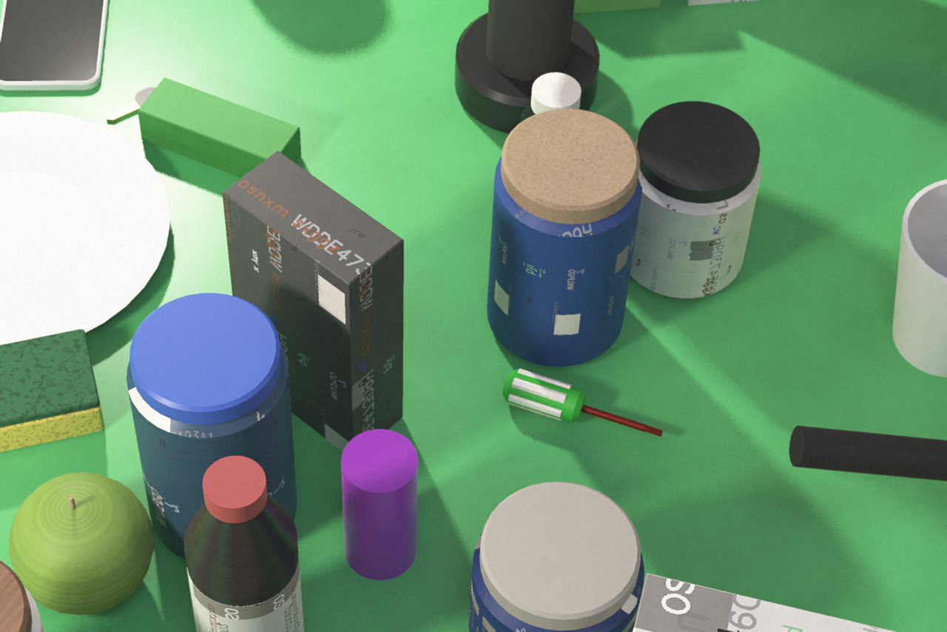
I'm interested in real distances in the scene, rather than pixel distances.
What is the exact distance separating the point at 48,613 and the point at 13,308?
0.703 feet

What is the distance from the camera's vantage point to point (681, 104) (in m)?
1.224

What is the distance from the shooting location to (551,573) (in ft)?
3.382

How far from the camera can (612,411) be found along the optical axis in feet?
3.970

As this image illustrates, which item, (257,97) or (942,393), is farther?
(257,97)

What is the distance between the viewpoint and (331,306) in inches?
42.65

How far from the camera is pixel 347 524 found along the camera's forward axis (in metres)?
1.107

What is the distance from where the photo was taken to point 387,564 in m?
1.121

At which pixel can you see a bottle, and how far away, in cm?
(243, 554), 98.3 cm

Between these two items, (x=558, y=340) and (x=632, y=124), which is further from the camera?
(x=632, y=124)

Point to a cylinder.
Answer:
(379, 504)

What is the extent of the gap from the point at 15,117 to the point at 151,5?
144 mm

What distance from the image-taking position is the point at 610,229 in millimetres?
1132

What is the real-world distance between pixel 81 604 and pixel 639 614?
1.089 feet

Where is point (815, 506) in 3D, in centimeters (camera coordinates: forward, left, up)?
(117.3, -19.7, -11.0)

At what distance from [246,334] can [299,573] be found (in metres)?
0.126

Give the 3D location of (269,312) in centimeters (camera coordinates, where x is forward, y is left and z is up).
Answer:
(114.0, 11.4, 0.2)

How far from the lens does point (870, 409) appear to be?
47.91 inches

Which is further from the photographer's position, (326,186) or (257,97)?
(257,97)
